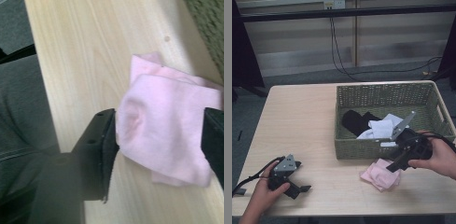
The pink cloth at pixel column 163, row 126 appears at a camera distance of 168mm.
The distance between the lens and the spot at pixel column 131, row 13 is 230mm.
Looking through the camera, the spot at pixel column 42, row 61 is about 261mm away.
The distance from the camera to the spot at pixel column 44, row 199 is 55mm.
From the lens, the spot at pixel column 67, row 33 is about 256mm away.
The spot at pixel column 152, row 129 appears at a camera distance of 172mm.
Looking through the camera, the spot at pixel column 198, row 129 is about 162mm away.
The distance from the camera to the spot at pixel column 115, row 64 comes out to 226mm.
